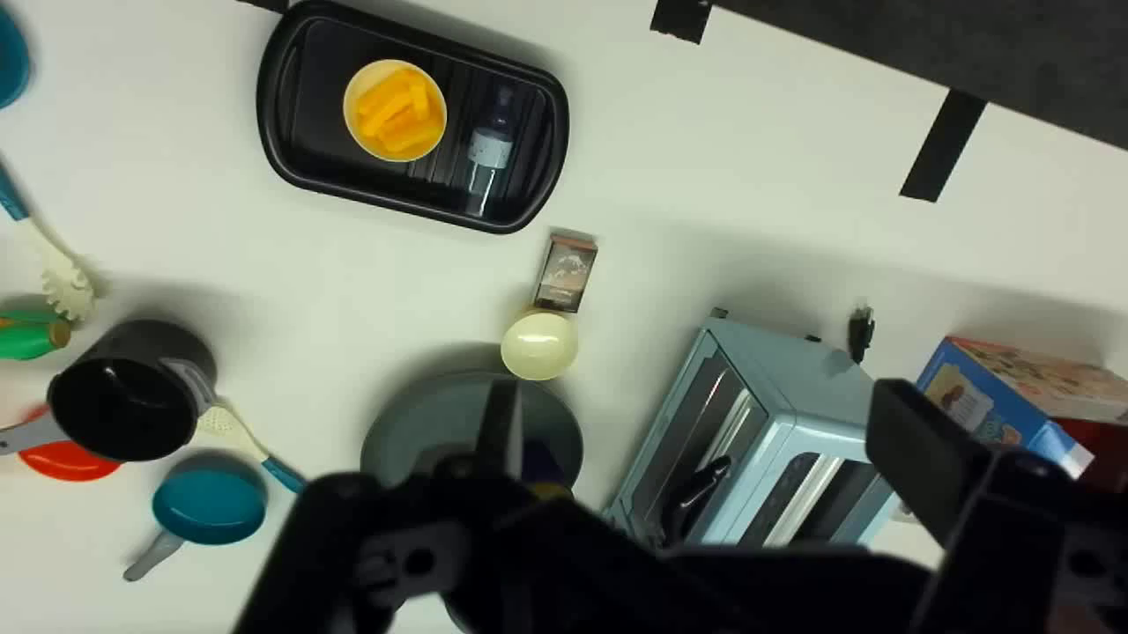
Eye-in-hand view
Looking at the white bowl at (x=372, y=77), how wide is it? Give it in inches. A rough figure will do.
3 inches
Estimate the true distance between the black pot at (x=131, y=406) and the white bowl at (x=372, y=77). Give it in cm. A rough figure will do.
41 centimeters
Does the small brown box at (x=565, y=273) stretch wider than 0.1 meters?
No
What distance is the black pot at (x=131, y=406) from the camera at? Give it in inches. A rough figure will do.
25 inches
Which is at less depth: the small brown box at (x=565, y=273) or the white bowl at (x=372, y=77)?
The white bowl
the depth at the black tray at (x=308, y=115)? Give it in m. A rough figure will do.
0.55 meters
